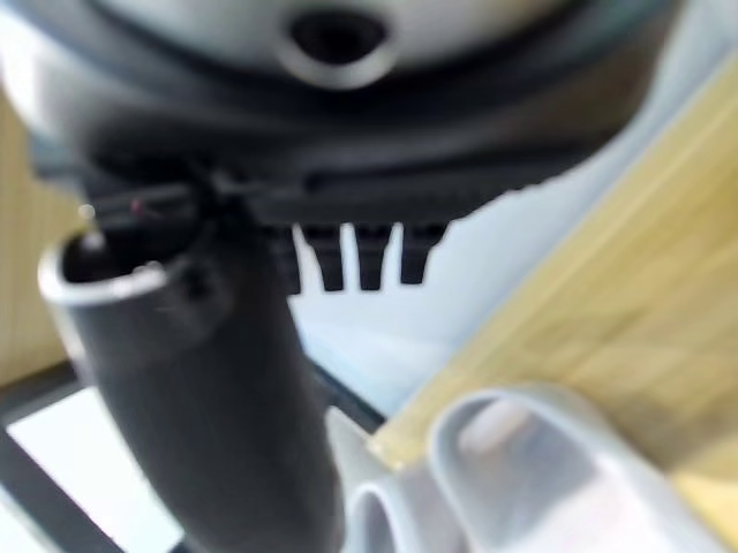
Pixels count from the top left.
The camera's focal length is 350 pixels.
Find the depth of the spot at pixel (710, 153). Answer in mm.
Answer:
231 mm
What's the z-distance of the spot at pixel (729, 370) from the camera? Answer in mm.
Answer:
175 mm
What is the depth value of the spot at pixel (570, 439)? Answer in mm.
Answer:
215 mm
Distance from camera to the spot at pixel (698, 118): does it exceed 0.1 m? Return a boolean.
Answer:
true
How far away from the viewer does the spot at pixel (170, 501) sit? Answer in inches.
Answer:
2.7 in
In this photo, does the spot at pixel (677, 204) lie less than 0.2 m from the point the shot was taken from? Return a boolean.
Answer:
false
